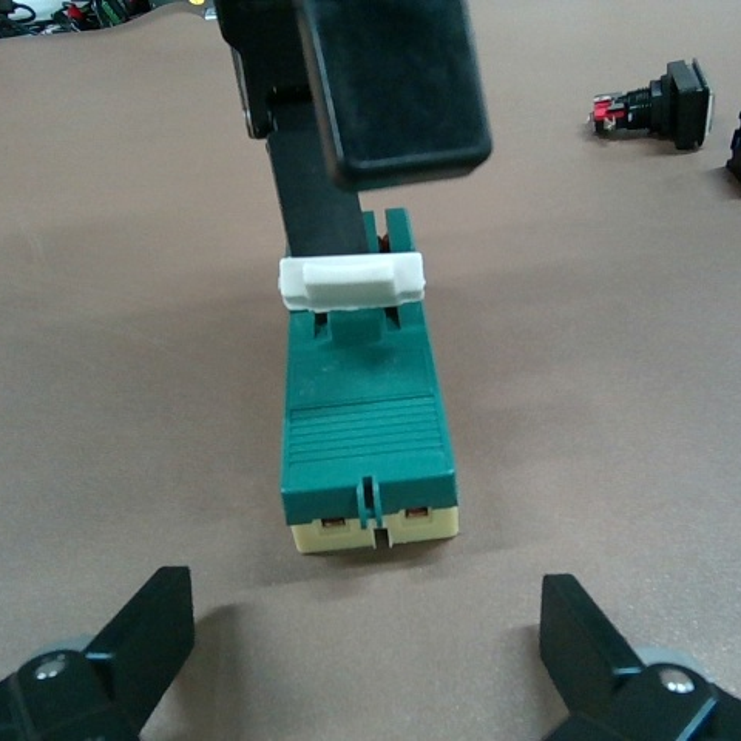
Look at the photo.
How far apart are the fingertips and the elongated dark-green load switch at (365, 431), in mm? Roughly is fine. about 49 mm
